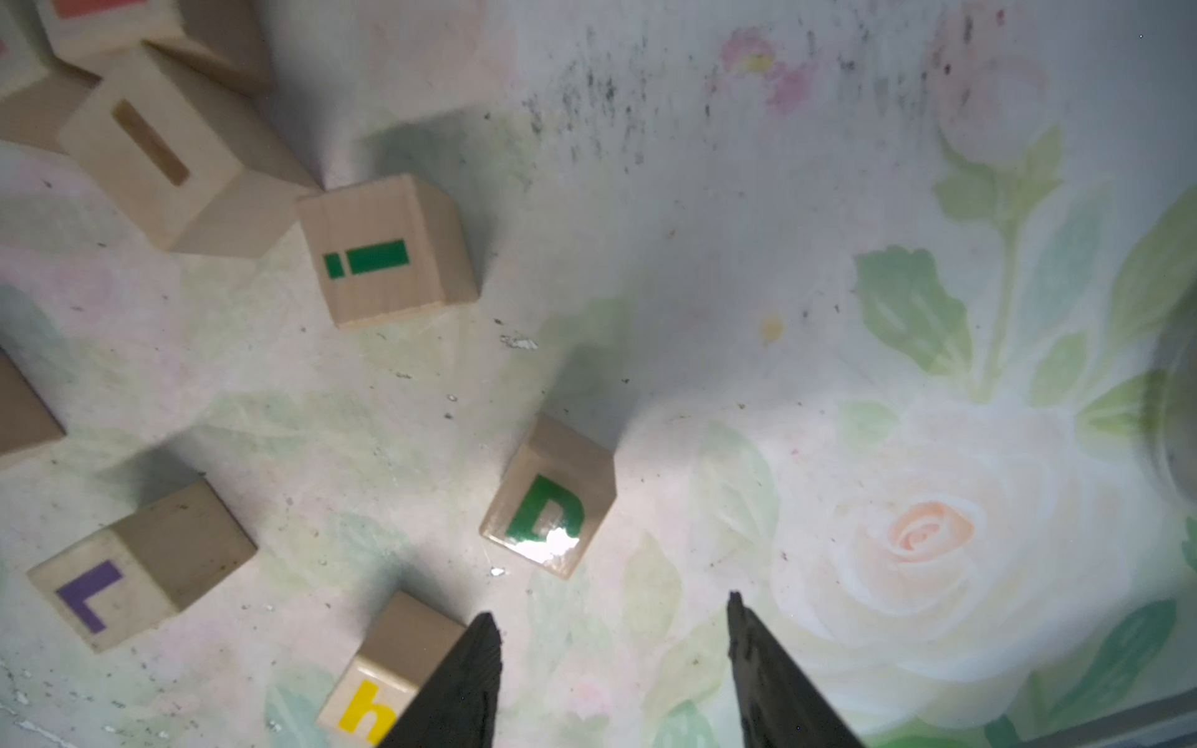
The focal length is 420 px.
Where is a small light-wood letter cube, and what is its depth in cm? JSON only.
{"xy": [172, 141], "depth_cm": 9.5}
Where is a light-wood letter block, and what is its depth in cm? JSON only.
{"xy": [555, 497], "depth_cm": 11.6}
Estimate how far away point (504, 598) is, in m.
0.156
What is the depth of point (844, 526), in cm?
15.4
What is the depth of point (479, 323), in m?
0.135
